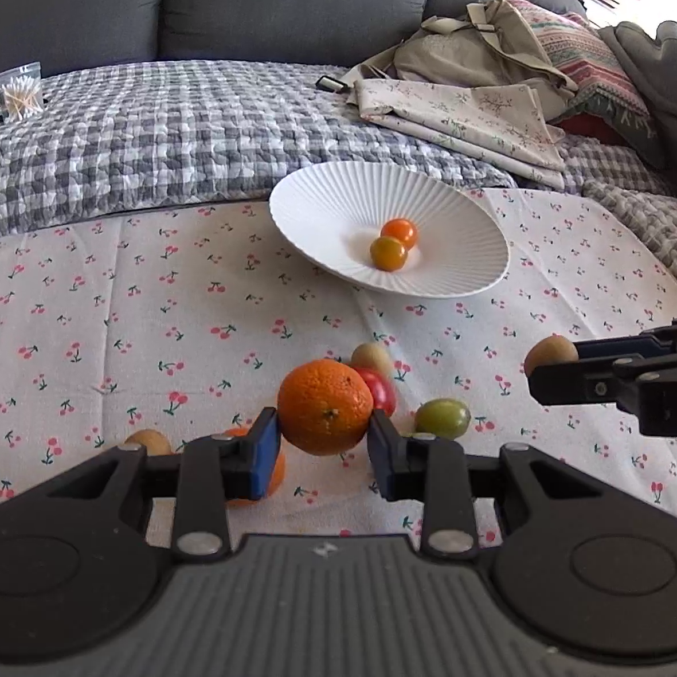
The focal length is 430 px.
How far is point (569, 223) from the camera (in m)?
0.471
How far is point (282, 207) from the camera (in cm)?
35.3
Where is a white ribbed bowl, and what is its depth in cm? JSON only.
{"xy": [328, 210], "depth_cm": 39.7}
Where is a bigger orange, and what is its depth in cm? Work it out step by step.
Location: (325, 403)
Endpoints: (311, 454), (335, 361)
Size in pixels = sqrt((335 - 311)**2 + (454 - 361)**2) = 96 px
True size ~ 3.4 cm
Distance = focal length * true size / size in pixels = 430 * 3.4 / 96 = 15.2 cm
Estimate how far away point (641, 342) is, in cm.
15.7
